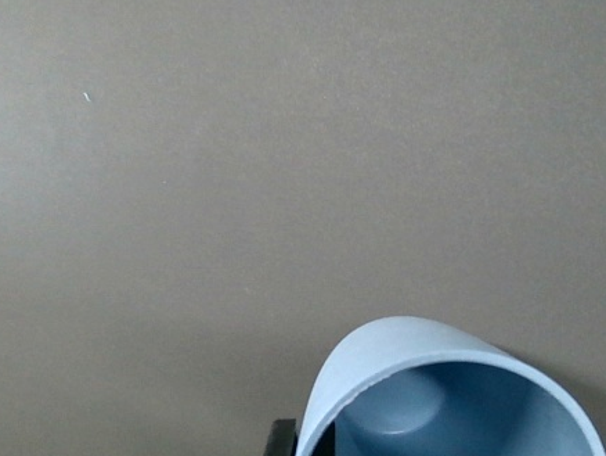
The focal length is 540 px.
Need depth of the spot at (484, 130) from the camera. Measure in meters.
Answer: 0.220 meters.
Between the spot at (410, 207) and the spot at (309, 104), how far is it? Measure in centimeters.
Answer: They're about 7.5 centimeters apart.
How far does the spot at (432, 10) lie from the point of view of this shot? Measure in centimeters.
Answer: Estimated at 23.6 centimeters.
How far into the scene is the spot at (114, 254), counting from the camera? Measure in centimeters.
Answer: Estimated at 34.4 centimeters.
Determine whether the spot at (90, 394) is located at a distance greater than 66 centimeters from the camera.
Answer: no
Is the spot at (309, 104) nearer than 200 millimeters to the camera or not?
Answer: no
